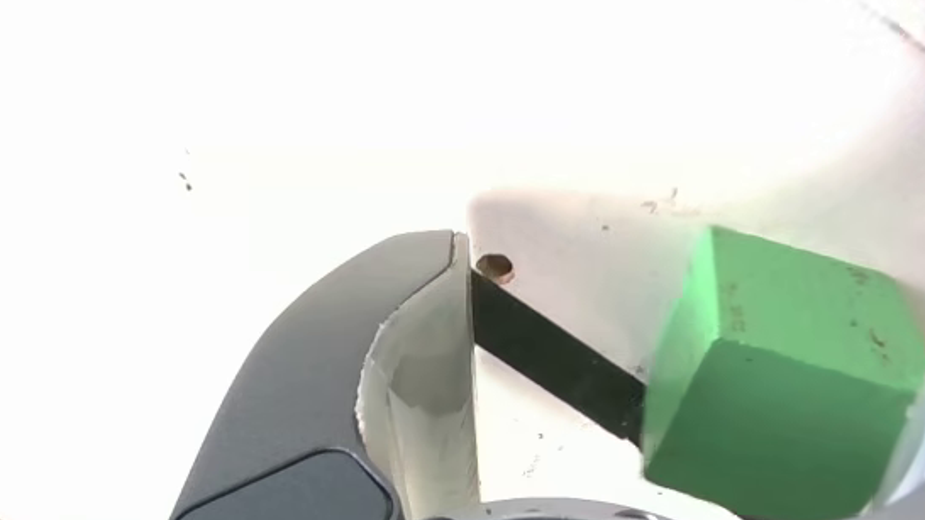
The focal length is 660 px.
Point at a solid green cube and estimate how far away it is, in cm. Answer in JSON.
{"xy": [792, 361], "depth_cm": 11.1}
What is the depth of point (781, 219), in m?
0.137
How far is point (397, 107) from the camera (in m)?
0.147
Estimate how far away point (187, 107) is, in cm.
16.3
